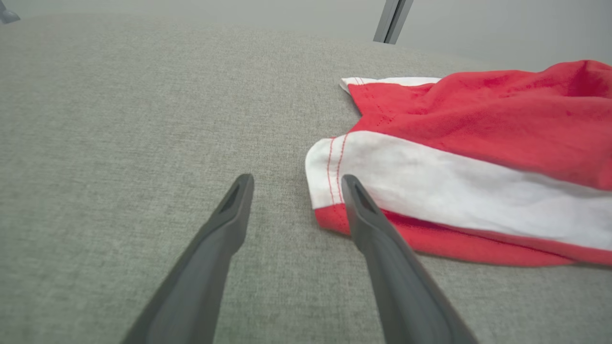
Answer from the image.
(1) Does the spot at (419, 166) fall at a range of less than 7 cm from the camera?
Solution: no
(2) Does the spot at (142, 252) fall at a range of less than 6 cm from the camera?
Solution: no
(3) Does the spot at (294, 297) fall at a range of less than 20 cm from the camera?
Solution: yes
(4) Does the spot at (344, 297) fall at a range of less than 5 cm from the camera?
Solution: no
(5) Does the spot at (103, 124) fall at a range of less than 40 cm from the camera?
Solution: yes
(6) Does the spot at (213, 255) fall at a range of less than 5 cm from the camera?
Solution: no
